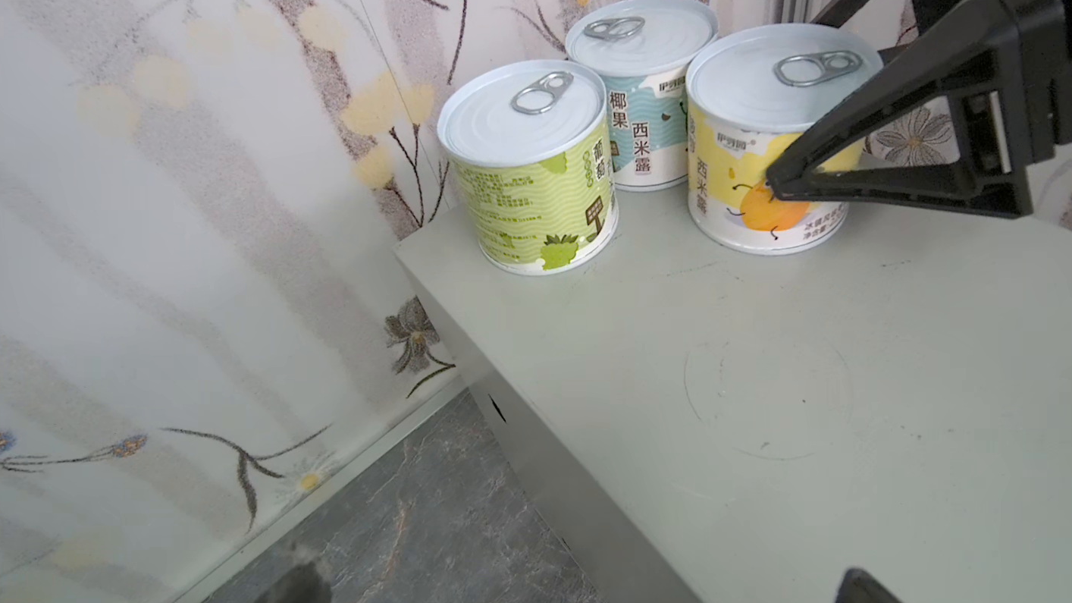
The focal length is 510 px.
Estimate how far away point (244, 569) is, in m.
0.54
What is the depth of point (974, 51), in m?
0.14
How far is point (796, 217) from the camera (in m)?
0.21
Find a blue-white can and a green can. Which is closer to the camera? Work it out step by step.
Blue-white can: at (640, 40), depth ≈ 24.6 cm
Green can: at (524, 122), depth ≈ 21.7 cm
Compare the depths: 21.7 < 24.6
Answer: green can
